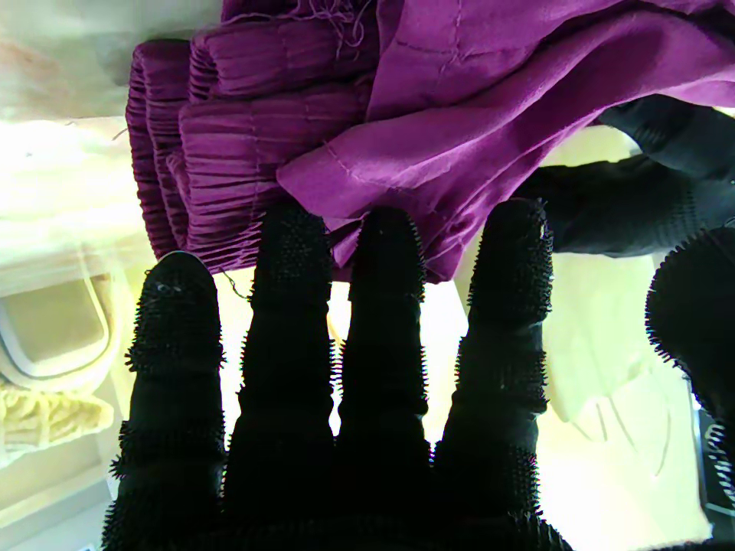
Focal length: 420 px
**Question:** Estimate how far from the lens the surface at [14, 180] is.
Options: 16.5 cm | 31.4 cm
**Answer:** 16.5 cm

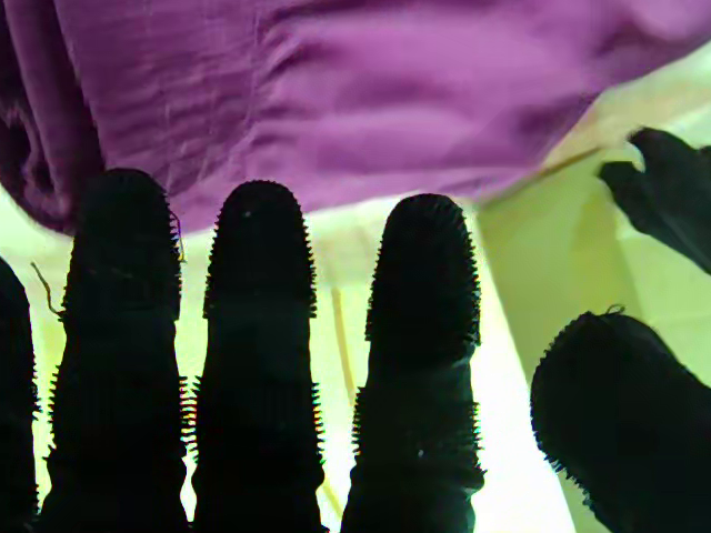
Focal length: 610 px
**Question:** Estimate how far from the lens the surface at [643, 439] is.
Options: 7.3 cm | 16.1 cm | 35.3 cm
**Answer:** 7.3 cm

